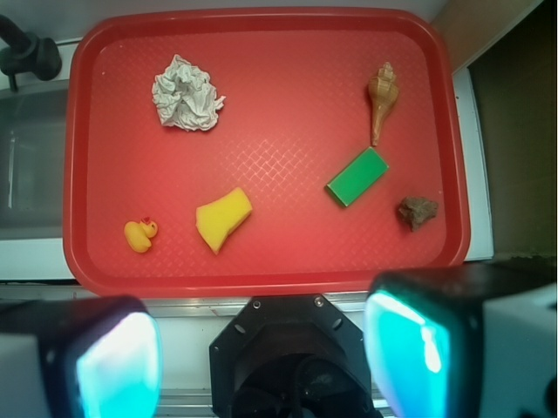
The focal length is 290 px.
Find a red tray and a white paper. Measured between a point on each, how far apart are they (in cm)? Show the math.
Red tray: at (288, 260), depth ≈ 28.8 cm
White paper: at (185, 95), depth ≈ 28.6 cm
Gap across the image ≈ 19.6 cm
Depth gap = 28.8 − 28.6 = 0.2 cm
Straight-line distance = √(gap across the image² + depth gap²) = √(19.6² + 0.2²) = 19.6 cm
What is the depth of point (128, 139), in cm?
29.7
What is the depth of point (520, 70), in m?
0.25
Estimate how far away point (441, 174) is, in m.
0.30
